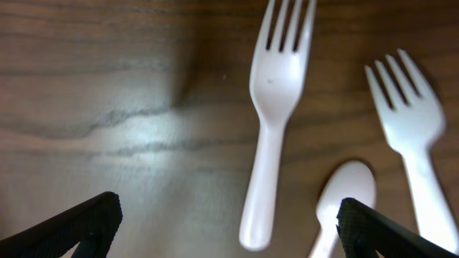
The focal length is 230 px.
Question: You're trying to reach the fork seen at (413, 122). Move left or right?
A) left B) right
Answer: B

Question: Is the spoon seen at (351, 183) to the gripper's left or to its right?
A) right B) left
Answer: A

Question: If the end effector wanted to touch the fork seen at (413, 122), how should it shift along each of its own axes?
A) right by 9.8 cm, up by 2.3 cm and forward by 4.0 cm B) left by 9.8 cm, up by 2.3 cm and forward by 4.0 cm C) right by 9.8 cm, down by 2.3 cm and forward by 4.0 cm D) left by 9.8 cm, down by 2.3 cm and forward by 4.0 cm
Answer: A

